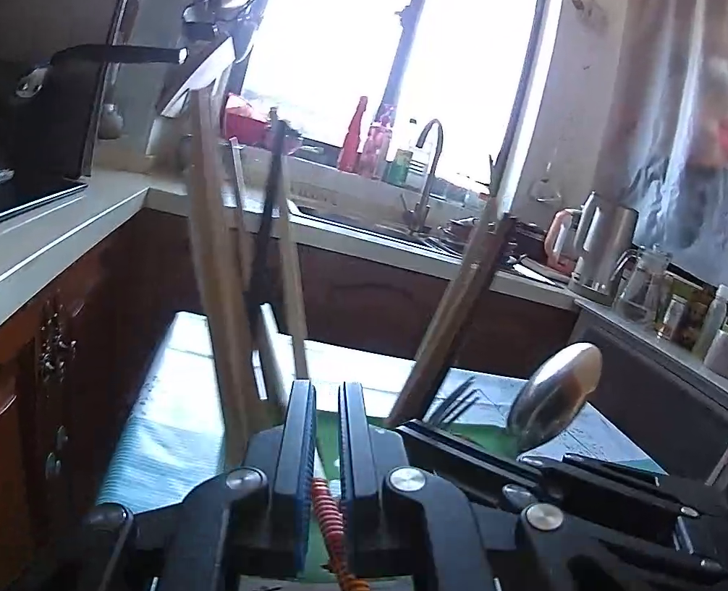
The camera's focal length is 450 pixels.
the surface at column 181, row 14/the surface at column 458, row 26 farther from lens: The surface at column 458, row 26.
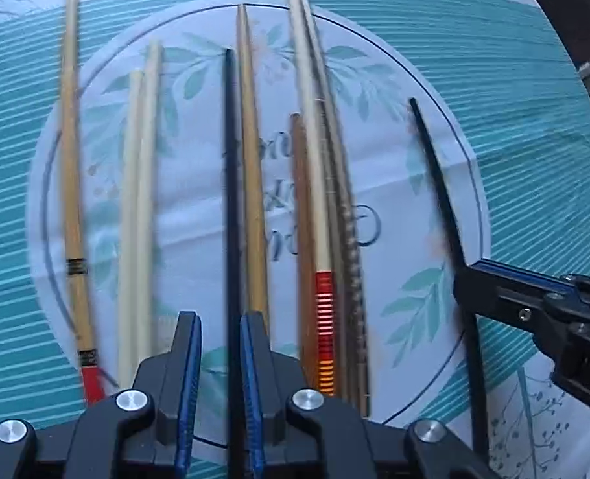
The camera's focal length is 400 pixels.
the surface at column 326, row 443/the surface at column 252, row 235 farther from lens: The surface at column 252, row 235.
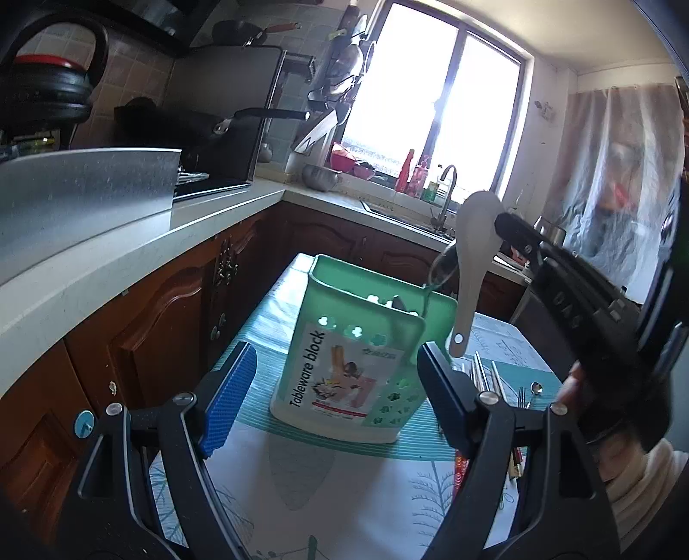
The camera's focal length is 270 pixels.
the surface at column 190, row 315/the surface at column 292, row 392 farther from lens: The surface at column 190, row 315.
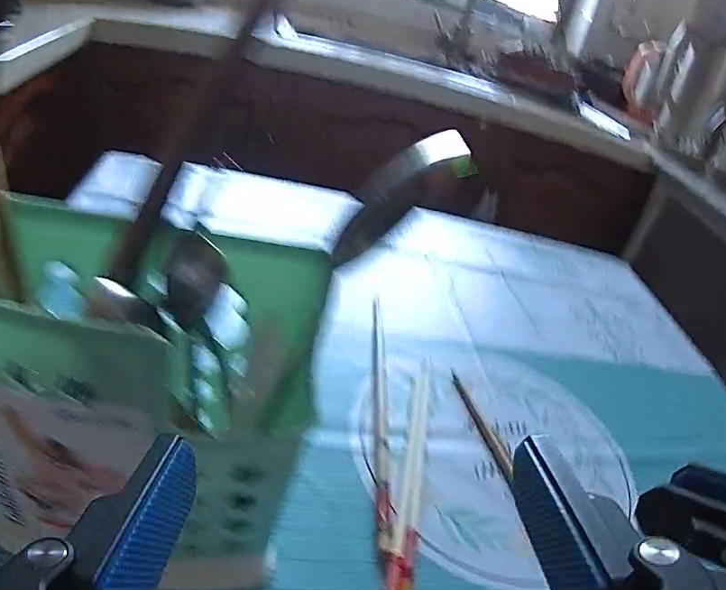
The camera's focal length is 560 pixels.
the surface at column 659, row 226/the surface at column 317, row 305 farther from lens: The surface at column 659, row 226.
